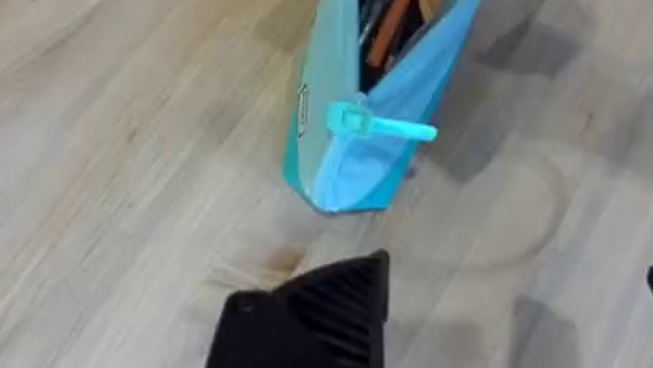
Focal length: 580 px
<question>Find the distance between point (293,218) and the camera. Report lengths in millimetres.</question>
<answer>399 millimetres</answer>
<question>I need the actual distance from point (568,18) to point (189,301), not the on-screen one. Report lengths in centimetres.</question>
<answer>34.8 centimetres</answer>
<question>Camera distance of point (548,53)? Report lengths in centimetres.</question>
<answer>43.5 centimetres</answer>
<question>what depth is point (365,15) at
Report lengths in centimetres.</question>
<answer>41.1 centimetres</answer>
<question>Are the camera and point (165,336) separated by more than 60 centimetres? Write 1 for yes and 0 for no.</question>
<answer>0</answer>
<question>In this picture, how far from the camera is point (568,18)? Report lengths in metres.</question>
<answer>0.444 metres</answer>
